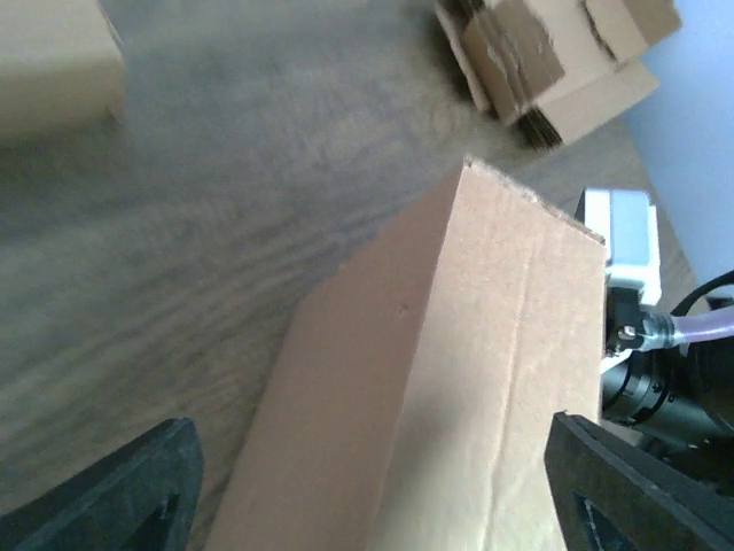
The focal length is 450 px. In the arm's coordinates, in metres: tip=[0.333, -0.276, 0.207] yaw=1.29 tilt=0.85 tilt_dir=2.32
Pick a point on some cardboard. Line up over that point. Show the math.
Cardboard: at (427, 367)
Going straight down, the gripper lands at: (206, 418)
Error right in the image ≈ 0.015 m
Error up in the image ≈ 0.016 m
Image right, in the arm's axes = (cos(yaw), sin(yaw)) = (cos(1.29), sin(1.29)) = (0.277, 0.961)
Image up, in the arm's axes = (-sin(yaw), cos(yaw)) = (-0.961, 0.277)
Move = error right × image right + error up × image up = 0.015 × (0.277, 0.961) + 0.016 × (-0.961, 0.277) = (-0.011, 0.019) m
Target = tip + move = (0.333, -0.276) + (-0.011, 0.019) = (0.322, -0.257) m
Length of the move = √((-0.011)² + 0.019²) = 0.022 m
Already lined up (within 0.02 m)? 0.022 ≥ 0.02, so no
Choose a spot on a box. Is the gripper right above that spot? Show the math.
Box: at (556, 66)
Going straight down, the gripper lands at: (206, 418)
Error right in the image ≈ 0.238 m
Error up in the image ≈ 0.274 m
Image right, in the arm's axes = (cos(yaw), sin(yaw)) = (cos(1.29), sin(1.29)) = (0.277, 0.961)
Image up, in the arm's axes = (-sin(yaw), cos(yaw)) = (-0.961, 0.277)
Move = error right × image right + error up × image up = 0.238 × (0.277, 0.961) + 0.274 × (-0.961, 0.277) = (-0.197, 0.305) m
Target = tip + move = (0.333, -0.276) + (-0.197, 0.305) = (0.136, 0.029) m
Length of the move = √((-0.197)² + 0.305²) = 0.363 m
Lined up (within 0.02 m)? 0.363 ≥ 0.02, so no
